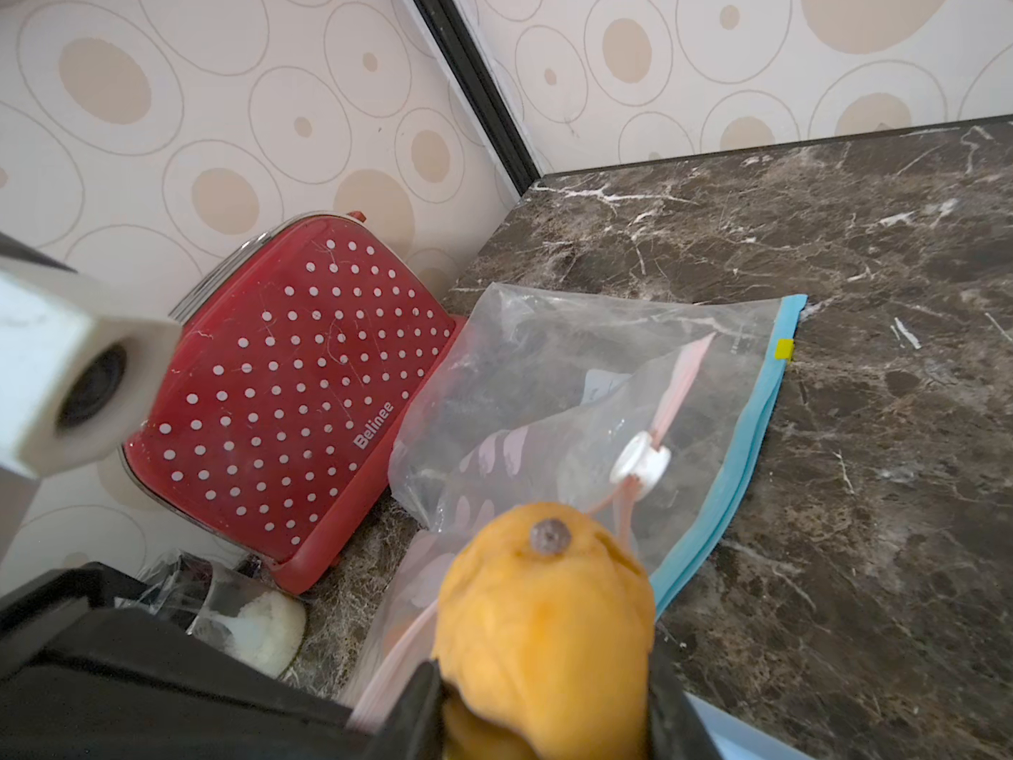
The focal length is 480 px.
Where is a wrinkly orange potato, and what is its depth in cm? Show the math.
Location: (546, 599)
Edges: (442, 672), (647, 672)
Size in pixels = 647 - 442 = 205 px
Physical size ≈ 3.5 cm
Depth = focal length · physical size / size in pixels = 480 · 3.5 / 205 = 8.2 cm
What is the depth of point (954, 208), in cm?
31.8
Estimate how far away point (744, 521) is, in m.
0.270
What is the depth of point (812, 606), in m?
0.233
